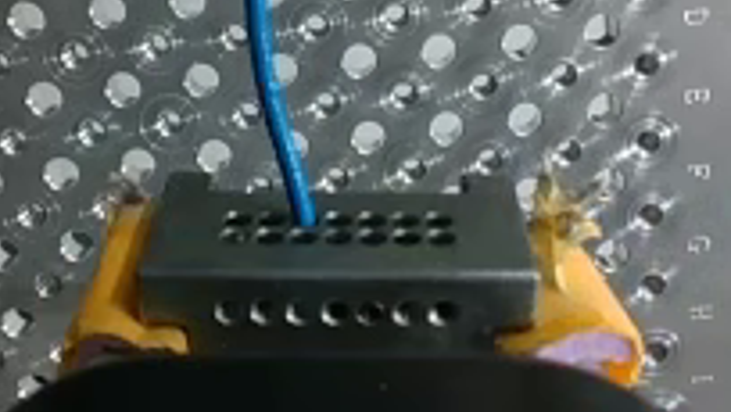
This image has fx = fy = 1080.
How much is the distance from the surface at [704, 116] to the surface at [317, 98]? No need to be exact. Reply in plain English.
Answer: A straight line from the surface at [704, 116] to the surface at [317, 98] would be 11 cm long.
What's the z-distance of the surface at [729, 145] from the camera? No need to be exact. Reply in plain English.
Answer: By my estimate, the surface at [729, 145] is 30 cm from the camera.
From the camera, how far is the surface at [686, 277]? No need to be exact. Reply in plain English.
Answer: The camera is separated from the surface at [686, 277] by 31 cm.
